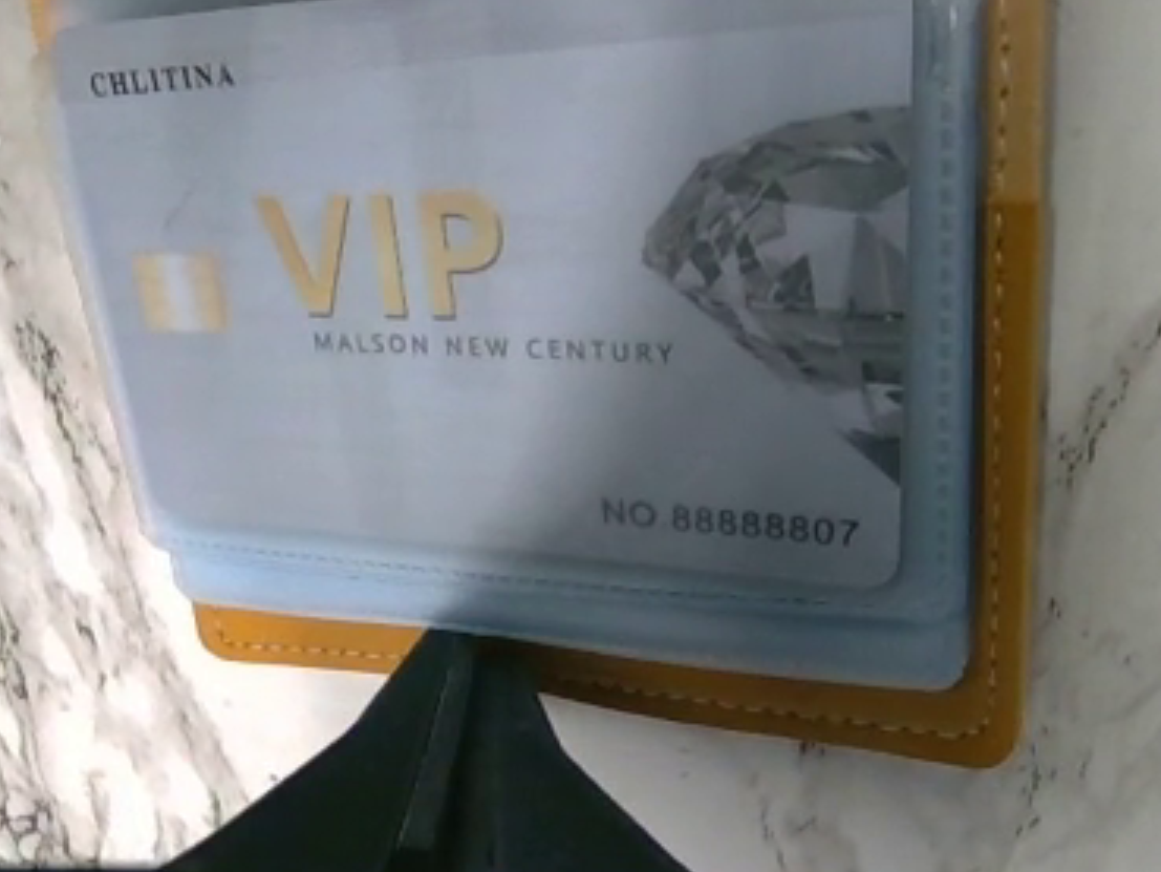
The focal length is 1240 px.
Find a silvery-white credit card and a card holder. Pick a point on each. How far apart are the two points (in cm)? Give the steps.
Silvery-white credit card: pixel (498, 281), depth ≈ 12.2 cm
Card holder: pixel (744, 212), depth ≈ 11.1 cm
Difference in the image plane ≈ 2.3 cm
Depth difference = 12.2 - 11.1 = 1.1 cm
Distance = √(difference in the image plane² + depth difference²) = √(2.3² + 1.1²) = 2.5 cm
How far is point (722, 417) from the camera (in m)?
0.120
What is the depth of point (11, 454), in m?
0.175
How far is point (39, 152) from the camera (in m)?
0.148
